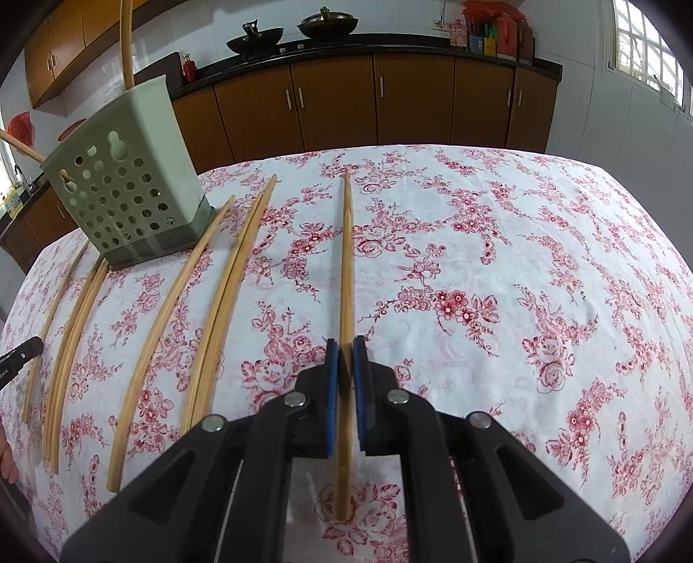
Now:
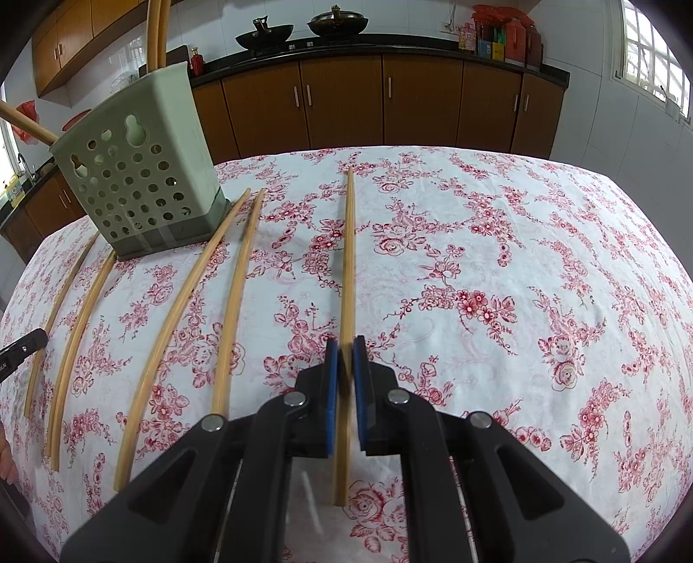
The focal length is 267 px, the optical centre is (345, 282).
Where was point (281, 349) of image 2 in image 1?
[258, 354]
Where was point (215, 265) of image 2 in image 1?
[199, 273]
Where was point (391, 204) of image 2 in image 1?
[371, 205]
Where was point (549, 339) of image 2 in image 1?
[534, 339]
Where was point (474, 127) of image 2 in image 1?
[468, 124]
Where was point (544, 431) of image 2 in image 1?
[528, 437]
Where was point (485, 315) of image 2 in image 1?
[465, 316]
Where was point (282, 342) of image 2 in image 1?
[259, 347]
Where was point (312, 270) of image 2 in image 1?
[290, 275]
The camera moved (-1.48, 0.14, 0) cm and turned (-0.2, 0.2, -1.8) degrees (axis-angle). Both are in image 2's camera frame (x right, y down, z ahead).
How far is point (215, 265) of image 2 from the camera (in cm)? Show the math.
Match in image 1: (199, 273)
Lens distortion: too large to triangulate
Depth by eye ≈ 17.5 cm
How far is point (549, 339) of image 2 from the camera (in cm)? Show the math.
Match in image 1: (534, 339)
Lens distortion: too large to triangulate
Depth by eye ≈ 12.0 cm
